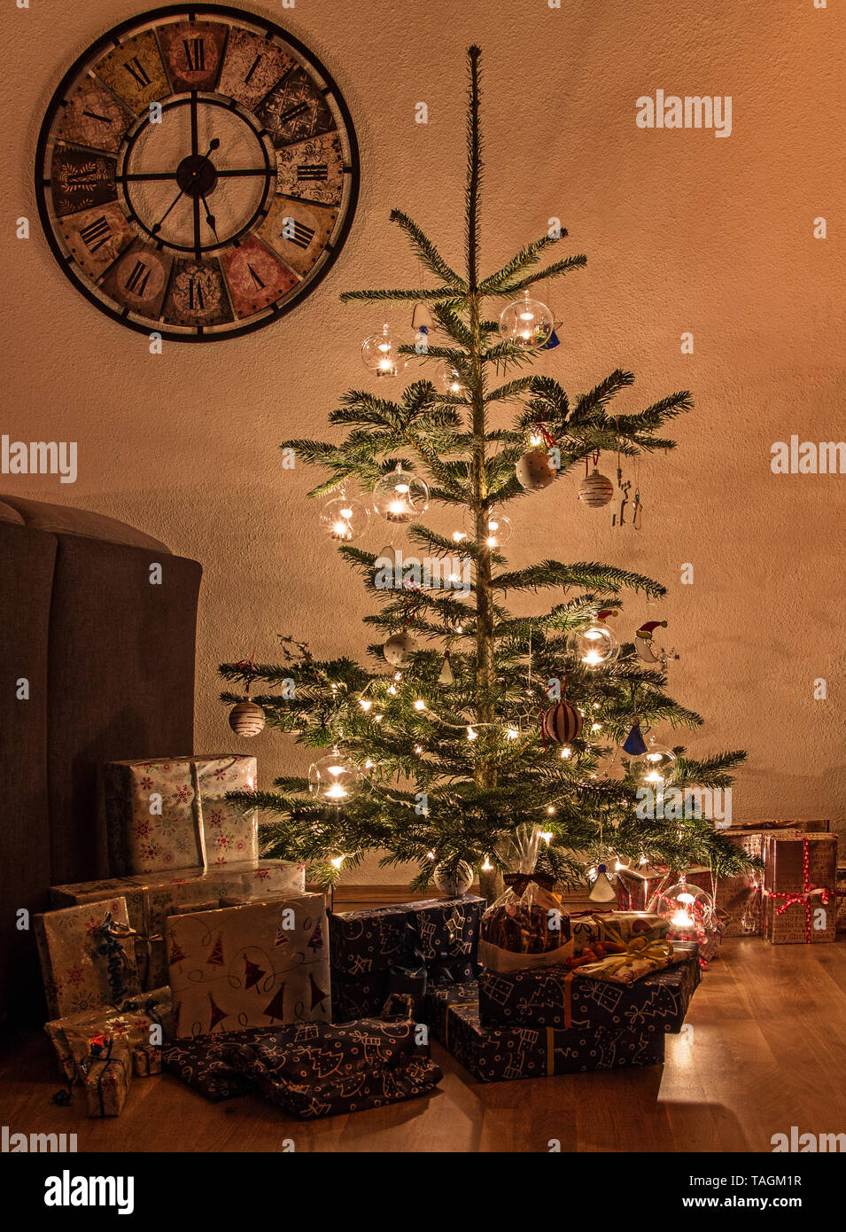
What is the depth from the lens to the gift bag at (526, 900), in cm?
221.5
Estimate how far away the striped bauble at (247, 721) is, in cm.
268.0
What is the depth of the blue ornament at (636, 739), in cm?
258.2
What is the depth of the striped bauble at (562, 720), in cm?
234.0
